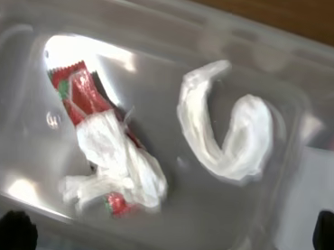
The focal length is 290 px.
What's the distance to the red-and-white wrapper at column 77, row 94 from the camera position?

around 23.9 cm

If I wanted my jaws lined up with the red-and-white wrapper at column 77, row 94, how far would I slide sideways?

left 7.9 cm

